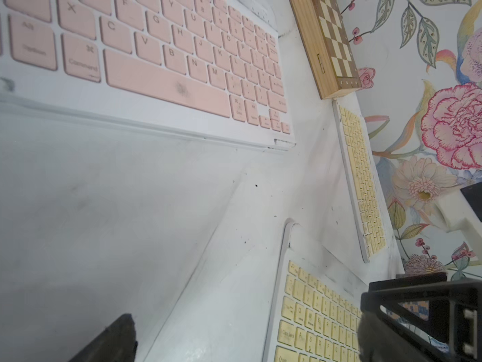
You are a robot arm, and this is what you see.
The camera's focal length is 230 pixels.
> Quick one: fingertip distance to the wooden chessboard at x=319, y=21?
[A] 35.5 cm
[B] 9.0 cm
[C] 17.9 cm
A
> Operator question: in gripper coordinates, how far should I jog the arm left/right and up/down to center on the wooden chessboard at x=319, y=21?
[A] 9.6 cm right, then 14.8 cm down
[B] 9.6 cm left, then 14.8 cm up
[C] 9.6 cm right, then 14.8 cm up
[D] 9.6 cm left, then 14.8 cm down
C
